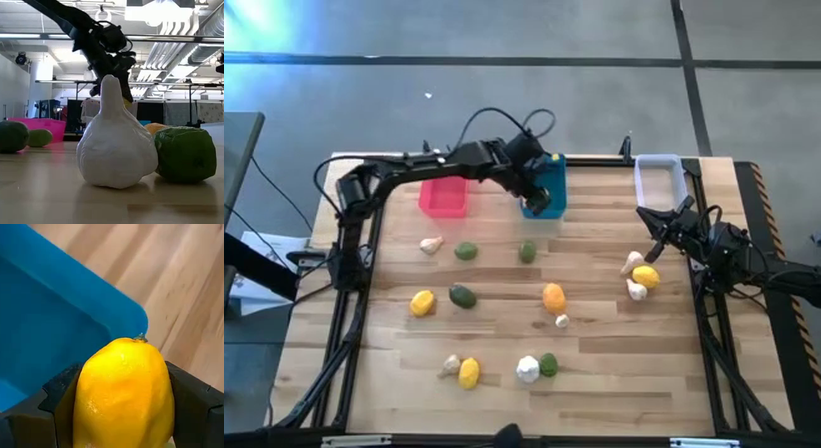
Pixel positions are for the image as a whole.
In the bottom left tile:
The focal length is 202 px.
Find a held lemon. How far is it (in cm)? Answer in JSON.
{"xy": [124, 395], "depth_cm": 7.3}
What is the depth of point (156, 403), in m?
0.07
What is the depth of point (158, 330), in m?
0.25
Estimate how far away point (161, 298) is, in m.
0.26
